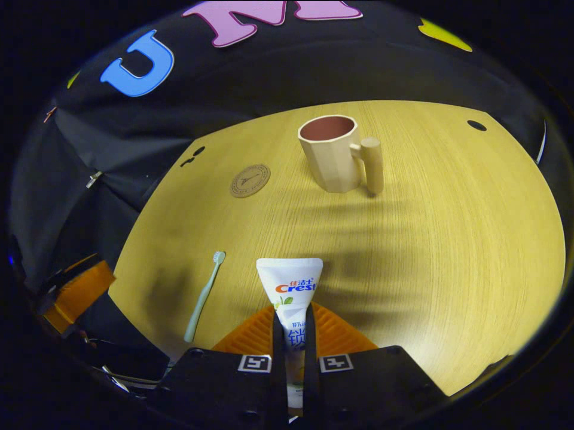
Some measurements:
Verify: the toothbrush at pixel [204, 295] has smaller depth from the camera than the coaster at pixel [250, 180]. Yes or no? yes
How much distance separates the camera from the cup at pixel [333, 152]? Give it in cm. 21.5
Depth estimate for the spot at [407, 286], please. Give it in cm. 16.6
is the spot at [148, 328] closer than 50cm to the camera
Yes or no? yes
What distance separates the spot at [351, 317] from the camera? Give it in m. 0.171
